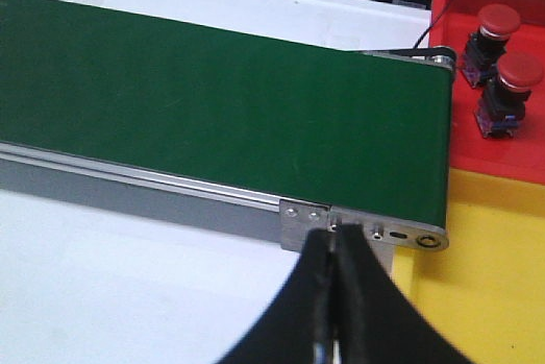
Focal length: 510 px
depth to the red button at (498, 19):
45.7 cm
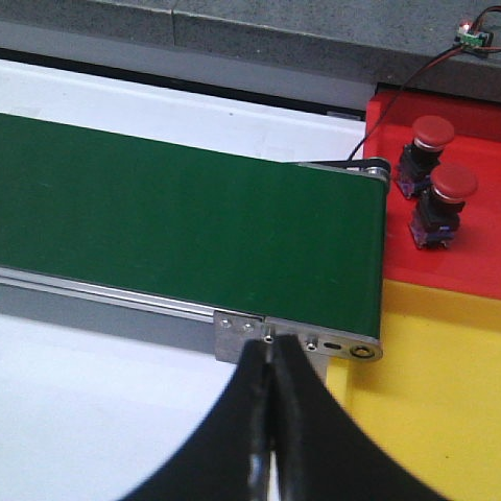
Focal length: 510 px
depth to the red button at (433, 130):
45.9 cm
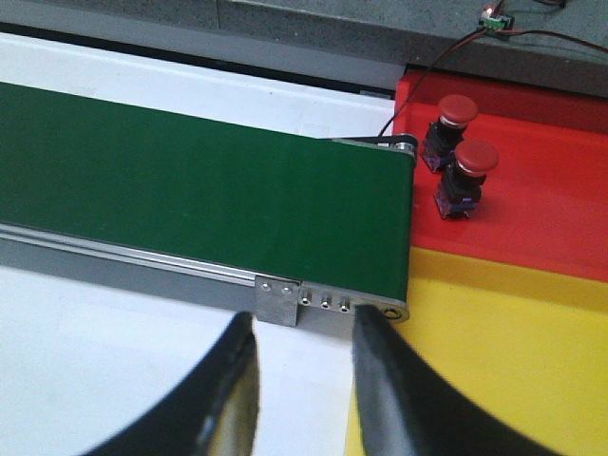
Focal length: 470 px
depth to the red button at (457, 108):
45.3 cm
